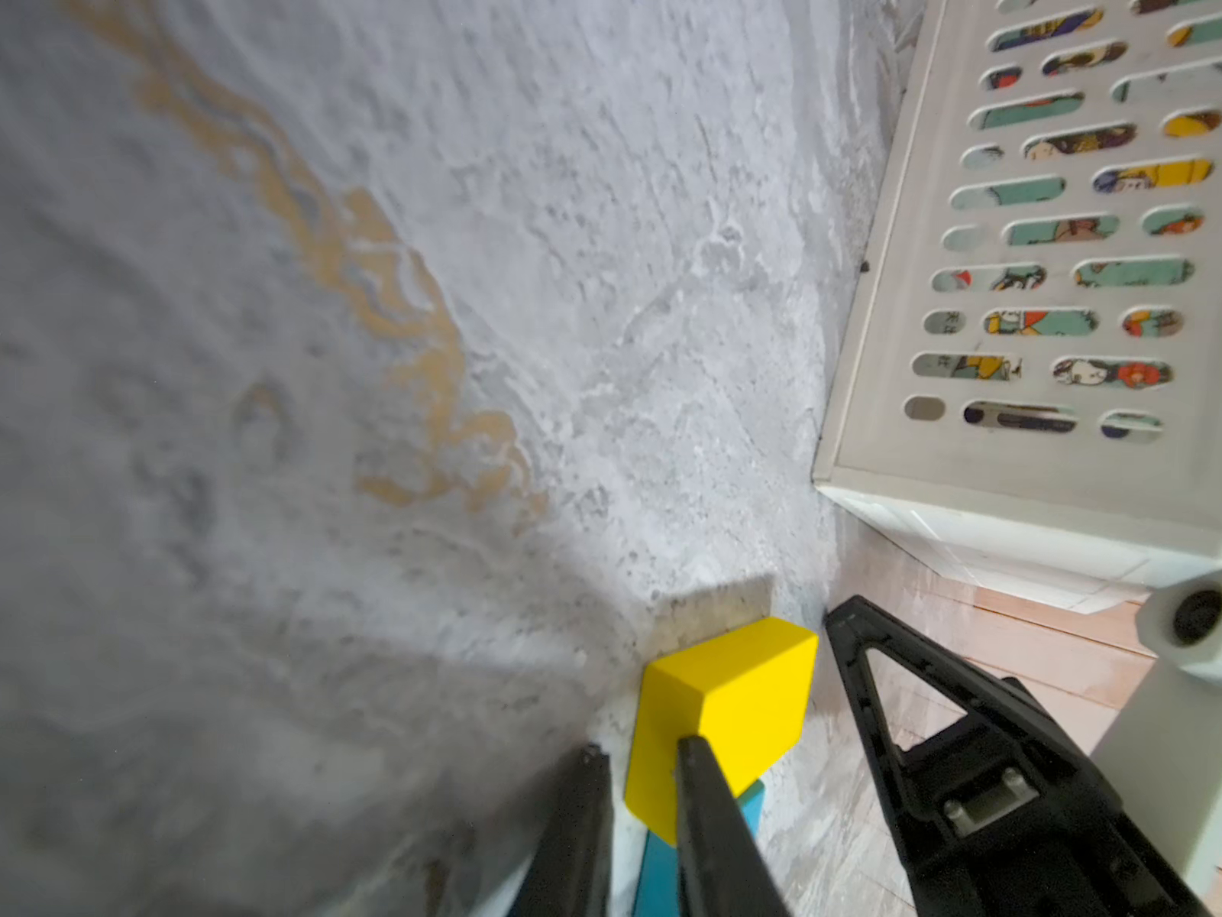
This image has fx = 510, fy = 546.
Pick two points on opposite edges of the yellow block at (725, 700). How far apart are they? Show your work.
Real size ≈ 6.1 cm
Edges: (625, 790), (806, 629)
Size in the image = √((806 − 625)² + (790 − 629)²) = 242 px
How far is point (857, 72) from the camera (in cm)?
13.9
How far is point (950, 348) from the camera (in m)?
0.145
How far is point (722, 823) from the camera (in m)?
0.072
